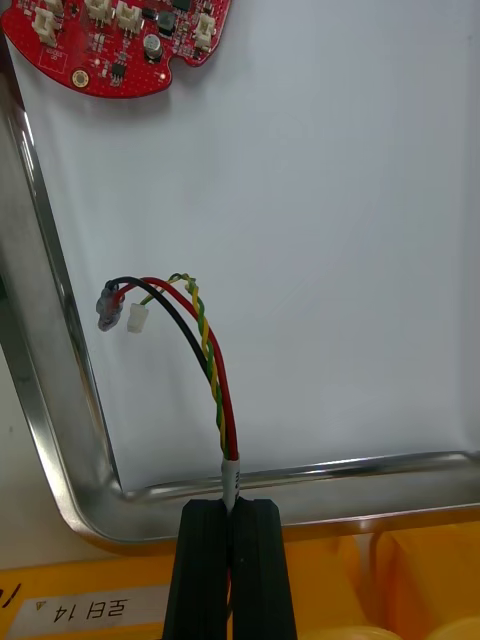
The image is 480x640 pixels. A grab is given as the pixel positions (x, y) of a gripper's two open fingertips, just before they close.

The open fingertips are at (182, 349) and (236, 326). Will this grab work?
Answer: Yes

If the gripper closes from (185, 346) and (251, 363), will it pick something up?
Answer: Yes

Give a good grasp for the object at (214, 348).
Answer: [[69, 297], [246, 316]]

